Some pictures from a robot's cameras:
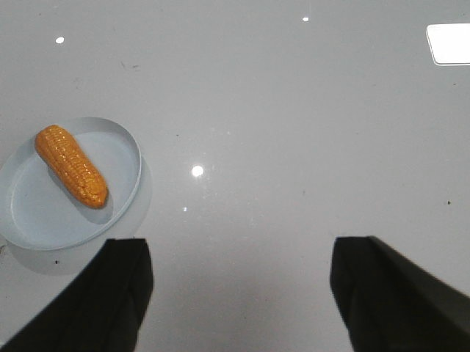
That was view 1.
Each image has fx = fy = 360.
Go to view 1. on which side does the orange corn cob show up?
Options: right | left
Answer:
left
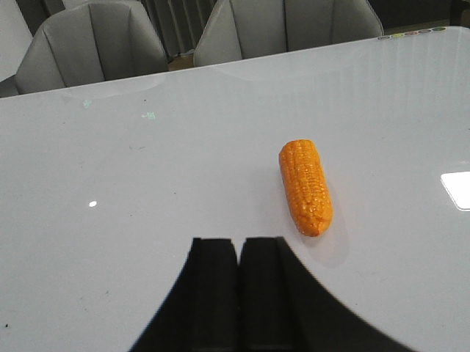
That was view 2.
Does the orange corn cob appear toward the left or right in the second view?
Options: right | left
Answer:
right
